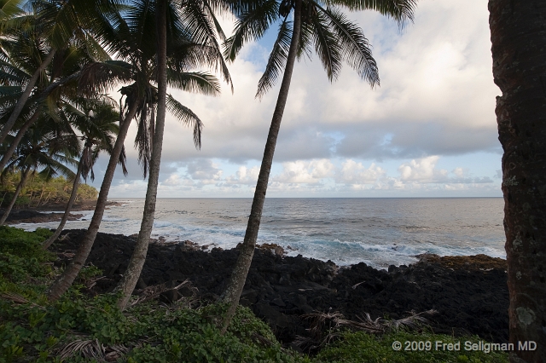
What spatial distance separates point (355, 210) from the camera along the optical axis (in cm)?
5788

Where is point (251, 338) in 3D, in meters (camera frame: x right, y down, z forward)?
(-0.36, 2.59, 4.78)

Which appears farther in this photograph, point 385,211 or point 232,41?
point 385,211

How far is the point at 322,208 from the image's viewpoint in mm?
69000

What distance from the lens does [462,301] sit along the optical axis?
29.1 feet

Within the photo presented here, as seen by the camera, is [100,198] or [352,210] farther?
[352,210]

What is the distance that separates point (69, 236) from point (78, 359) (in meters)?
18.0

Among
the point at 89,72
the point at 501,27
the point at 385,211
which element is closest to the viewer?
the point at 501,27

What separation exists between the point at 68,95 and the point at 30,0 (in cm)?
293

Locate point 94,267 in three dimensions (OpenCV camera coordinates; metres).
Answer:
(-5.28, 2.56, 8.57)

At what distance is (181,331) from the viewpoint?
13.2ft

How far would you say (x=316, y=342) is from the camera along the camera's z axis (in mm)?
5766

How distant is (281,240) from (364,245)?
6387 millimetres

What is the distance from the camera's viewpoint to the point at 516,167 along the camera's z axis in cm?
191

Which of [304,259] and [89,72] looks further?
[304,259]

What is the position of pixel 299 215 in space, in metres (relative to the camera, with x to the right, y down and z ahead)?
(4.34, 5.63, 48.47)

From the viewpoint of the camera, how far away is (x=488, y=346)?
462cm

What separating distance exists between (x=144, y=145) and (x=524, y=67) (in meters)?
7.00

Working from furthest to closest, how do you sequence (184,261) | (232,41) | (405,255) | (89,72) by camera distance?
(405,255) > (184,261) > (232,41) > (89,72)

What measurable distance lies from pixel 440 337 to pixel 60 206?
66.1m

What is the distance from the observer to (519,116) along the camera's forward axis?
1.94 meters

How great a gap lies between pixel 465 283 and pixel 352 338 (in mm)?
8407

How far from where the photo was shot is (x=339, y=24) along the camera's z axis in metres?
7.01
